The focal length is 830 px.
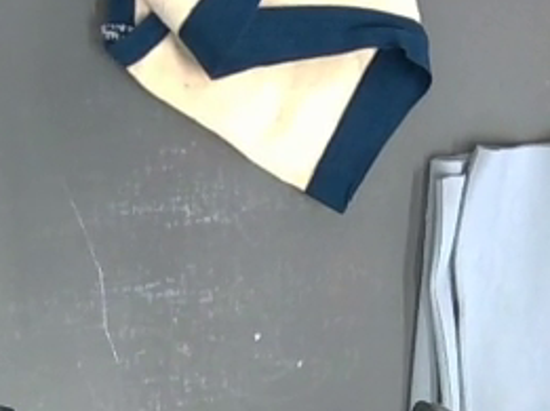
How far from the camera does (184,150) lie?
0.26 meters

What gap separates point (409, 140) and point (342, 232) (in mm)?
41

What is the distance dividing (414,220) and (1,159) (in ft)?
0.49

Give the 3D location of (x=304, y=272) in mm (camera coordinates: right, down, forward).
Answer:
(10, 24, 287)

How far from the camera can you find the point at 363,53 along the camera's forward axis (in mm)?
278

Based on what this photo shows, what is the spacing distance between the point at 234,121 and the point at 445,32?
8.7 centimetres

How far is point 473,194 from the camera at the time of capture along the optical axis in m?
0.31

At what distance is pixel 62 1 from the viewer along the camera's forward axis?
0.771ft

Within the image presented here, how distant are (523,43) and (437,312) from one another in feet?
0.34

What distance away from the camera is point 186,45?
236 millimetres

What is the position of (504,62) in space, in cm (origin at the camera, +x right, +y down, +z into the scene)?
(8.2, -5.0, 31.3)

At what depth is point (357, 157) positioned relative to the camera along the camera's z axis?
0.929ft

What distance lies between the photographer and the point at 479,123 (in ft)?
1.02

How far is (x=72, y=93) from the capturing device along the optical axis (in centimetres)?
24.0

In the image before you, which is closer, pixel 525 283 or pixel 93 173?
pixel 93 173

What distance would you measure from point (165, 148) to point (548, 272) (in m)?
0.17

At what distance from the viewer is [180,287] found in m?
0.27

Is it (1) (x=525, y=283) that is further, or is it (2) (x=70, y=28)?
(1) (x=525, y=283)

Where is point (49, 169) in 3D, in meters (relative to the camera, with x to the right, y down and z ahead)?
(-0.066, -0.010, 0.240)

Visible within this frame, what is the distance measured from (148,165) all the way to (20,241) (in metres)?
0.04
